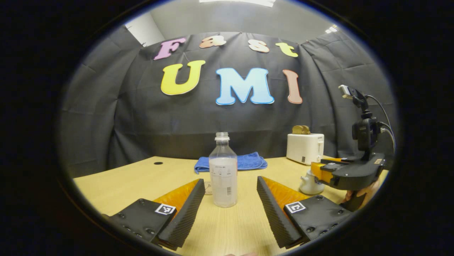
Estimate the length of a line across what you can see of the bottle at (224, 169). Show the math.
Actual span ≈ 5.8 cm
Opposite edges: (209, 169), (237, 169)
Apparent span = 237 - 209 = 28 px
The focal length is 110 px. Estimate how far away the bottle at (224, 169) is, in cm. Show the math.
Distance = focal length * actual span / apparent span = 110 * 5.8 / 28 = 22.8 cm
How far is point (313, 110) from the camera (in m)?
0.698
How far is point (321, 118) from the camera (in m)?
0.698
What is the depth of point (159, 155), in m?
0.690
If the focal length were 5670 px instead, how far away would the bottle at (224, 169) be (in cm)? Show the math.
Distance = focal length * actual span / apparent span = 5670 * 5.8 / 28 = 1174.5 cm
